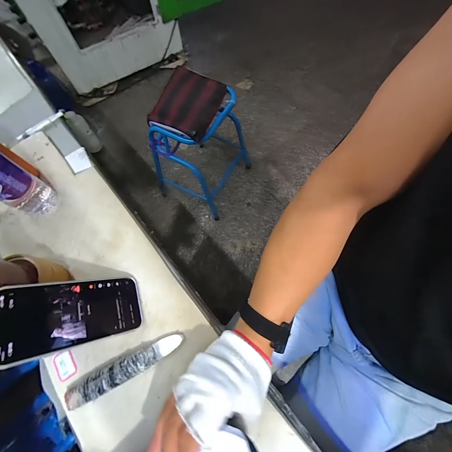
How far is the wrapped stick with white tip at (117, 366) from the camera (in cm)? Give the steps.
Opposite edges: (64, 401), (182, 333)
Real size ≈ 18.7 cm
Size in pixels = sqrt((182 - 64)^2 + (401 - 333)^2) = 136 px
Focal length ≈ 230 px
Depth = focal length * real size / size in pixels = 230 * 18.7 / 136 = 31.6 cm
